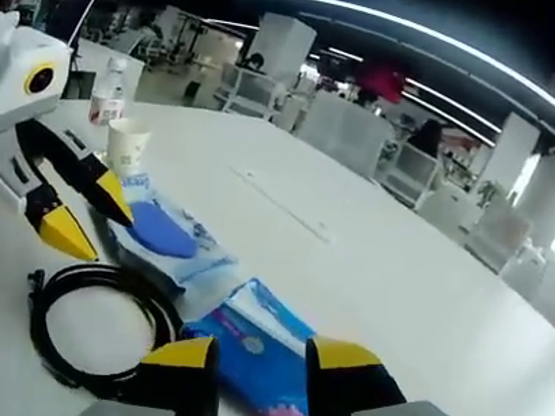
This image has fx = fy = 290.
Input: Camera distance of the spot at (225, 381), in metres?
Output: Maybe 0.202 metres.
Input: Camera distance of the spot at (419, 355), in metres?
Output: Maybe 0.330 metres.
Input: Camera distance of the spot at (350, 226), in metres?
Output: Maybe 0.606 metres.
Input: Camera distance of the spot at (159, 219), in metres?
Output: Maybe 0.340 metres.
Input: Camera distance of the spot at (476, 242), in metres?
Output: Maybe 2.066 metres.
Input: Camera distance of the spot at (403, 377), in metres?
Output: Maybe 0.286 metres.
